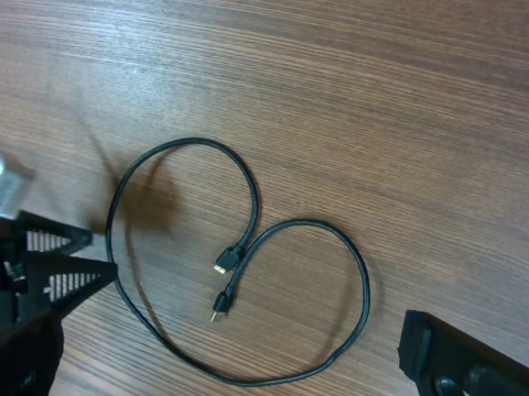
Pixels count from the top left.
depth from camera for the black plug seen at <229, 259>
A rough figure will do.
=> roughly 329 mm
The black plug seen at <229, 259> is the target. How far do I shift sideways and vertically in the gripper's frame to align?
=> 8 mm left; 118 mm down
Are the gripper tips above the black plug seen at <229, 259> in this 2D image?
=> no
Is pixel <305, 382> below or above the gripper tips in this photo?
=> below
